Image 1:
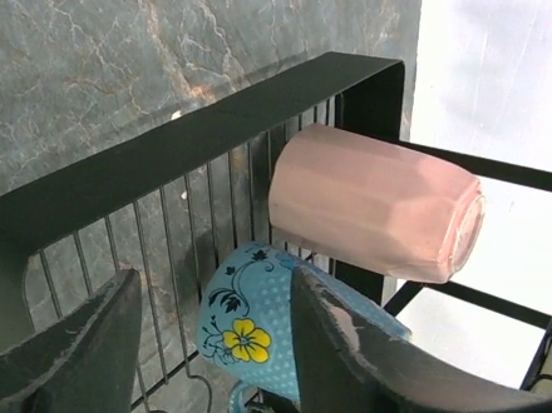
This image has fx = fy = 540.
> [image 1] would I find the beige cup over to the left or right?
right
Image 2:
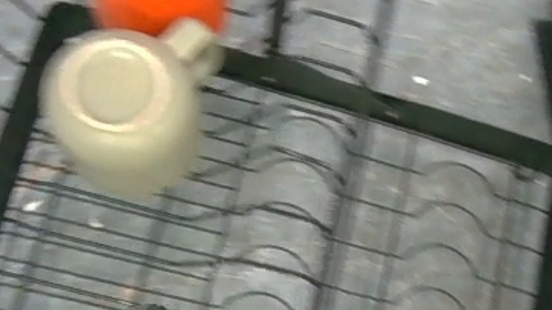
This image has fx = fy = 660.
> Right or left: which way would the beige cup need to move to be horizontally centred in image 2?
right
